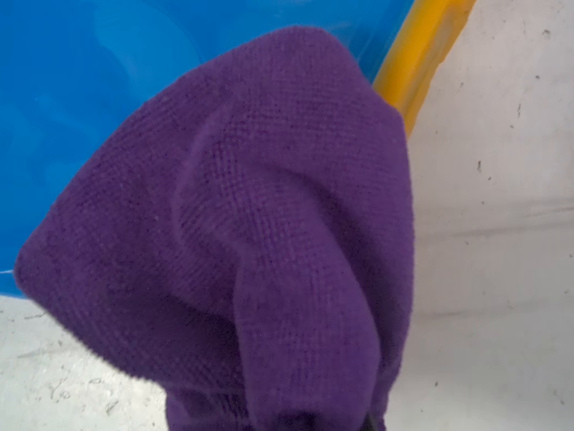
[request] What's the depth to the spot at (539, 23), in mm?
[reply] The spot at (539, 23) sits about 161 mm away.
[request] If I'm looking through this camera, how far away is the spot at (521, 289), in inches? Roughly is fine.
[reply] Somewhere near 6 in.
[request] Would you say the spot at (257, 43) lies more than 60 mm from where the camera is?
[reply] yes
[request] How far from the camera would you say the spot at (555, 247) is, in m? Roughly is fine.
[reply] Somewhere near 0.16 m.
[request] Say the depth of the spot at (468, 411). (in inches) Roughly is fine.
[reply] 6 in or so.
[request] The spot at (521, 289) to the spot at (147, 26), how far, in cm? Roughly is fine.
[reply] Roughly 19 cm.
